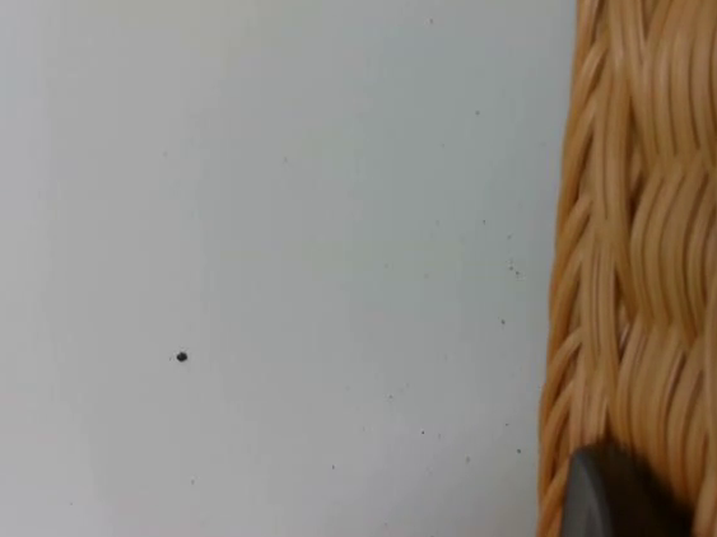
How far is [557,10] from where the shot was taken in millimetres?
216

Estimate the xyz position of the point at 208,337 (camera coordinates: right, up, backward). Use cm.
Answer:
(-3.3, -1.5, -17.4)

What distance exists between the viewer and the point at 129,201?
0.546 feet

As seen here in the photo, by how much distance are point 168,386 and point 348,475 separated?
4.9 cm

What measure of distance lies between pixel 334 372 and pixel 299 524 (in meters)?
0.04

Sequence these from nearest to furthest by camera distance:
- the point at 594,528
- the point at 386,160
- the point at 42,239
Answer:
the point at 594,528, the point at 42,239, the point at 386,160

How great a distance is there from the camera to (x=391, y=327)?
0.19 m

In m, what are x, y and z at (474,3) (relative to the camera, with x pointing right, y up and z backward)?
(0.030, 0.069, -0.205)

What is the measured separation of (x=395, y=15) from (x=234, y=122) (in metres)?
0.05

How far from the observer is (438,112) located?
200 mm

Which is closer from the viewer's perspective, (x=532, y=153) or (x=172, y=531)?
(x=172, y=531)

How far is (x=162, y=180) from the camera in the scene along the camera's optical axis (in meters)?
0.17

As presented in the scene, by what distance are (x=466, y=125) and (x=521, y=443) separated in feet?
0.28

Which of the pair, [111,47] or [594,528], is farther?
[111,47]

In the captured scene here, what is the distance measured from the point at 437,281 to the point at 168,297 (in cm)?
6.8

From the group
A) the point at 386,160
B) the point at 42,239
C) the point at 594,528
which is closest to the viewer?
the point at 594,528

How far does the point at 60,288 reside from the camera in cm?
16.1

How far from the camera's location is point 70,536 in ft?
0.53

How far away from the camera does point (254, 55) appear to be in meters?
0.18

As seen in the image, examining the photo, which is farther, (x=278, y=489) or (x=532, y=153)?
(x=532, y=153)

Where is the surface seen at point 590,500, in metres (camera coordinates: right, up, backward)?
(0.030, -0.030, -0.100)

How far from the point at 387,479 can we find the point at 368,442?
0.036 ft

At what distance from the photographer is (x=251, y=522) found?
178 mm
